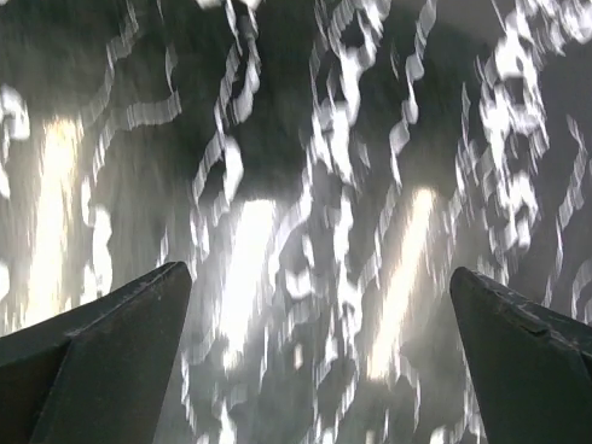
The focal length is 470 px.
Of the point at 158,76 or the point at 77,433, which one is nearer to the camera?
the point at 77,433

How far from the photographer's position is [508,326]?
0.341 feet

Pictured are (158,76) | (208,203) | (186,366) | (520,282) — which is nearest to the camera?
(158,76)

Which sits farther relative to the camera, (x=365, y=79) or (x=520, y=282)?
(x=520, y=282)

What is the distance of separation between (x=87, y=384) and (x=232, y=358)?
196mm

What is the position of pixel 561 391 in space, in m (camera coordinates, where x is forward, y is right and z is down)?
(0.080, 0.047, 0.030)

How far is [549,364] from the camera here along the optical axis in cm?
8.5

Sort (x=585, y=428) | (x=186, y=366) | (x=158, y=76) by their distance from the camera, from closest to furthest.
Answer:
(x=585, y=428) < (x=158, y=76) < (x=186, y=366)

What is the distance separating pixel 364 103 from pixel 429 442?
24.3 cm

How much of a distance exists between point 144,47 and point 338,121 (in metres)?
0.102

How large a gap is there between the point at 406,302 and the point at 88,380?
0.764 ft

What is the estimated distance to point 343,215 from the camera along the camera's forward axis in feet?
0.879

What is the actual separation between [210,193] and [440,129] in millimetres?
134

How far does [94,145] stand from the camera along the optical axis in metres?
0.229

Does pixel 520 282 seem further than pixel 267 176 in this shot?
Yes

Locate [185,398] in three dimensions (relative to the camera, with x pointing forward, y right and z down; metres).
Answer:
(0.277, -0.064, 0.103)

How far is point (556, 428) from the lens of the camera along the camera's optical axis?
0.082 metres

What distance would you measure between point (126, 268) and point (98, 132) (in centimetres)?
7.0

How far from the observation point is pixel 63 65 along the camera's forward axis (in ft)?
0.712

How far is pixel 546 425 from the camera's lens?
0.086 metres

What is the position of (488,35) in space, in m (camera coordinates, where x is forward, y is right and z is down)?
(0.258, 0.109, -0.106)

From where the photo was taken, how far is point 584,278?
0.323 meters

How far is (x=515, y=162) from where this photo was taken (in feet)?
0.932
